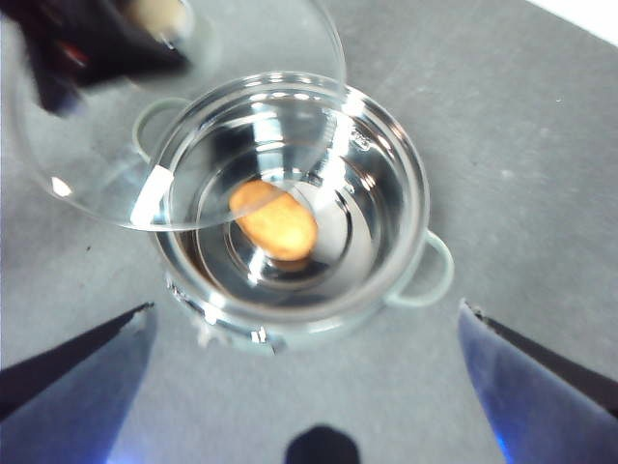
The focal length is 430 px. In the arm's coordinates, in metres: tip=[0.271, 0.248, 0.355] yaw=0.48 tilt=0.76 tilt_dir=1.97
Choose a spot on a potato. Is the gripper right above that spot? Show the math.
Potato: at (275, 220)
Where the gripper would land: (287, 380)
Offset right in the image ≈ -0.018 m
Offset up in the image ≈ 0.128 m
Image right, in the arm's axes = (cos(yaw), sin(yaw)) = (cos(0.48), sin(0.48)) = (0.887, 0.462)
Image up, in the arm's axes = (-sin(yaw), cos(yaw)) = (-0.462, 0.887)
Move = offset right × image right + offset up × image up = -0.018 × (0.887, 0.462) + 0.128 × (-0.462, 0.887) = (-0.075, 0.105) m
Target = tip + move = (0.271, 0.248) + (-0.075, 0.105) = (0.196, 0.353) m
Length of the move = √((-0.075)² + 0.105²) = 0.129 m
Lined up (within 0.02 m)? 0.129 ≥ 0.02, so no
